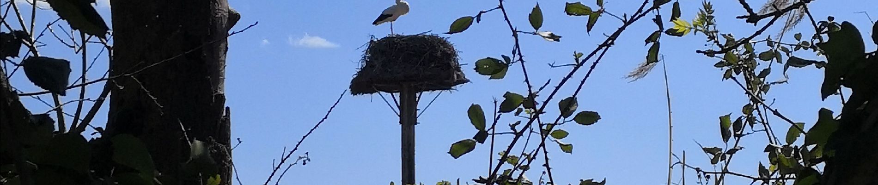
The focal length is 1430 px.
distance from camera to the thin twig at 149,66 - 294 cm
